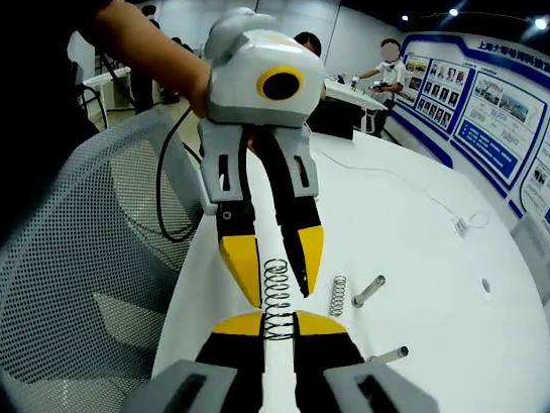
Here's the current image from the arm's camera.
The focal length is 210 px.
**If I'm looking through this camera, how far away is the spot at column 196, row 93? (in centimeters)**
about 16.8 cm

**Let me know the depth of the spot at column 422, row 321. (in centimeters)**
about 21.5 cm

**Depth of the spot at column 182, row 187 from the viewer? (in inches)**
about 11.6 in

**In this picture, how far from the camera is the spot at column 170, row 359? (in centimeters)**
about 14.9 cm

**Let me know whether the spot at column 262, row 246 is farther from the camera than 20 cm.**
yes

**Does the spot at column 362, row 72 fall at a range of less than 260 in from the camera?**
yes

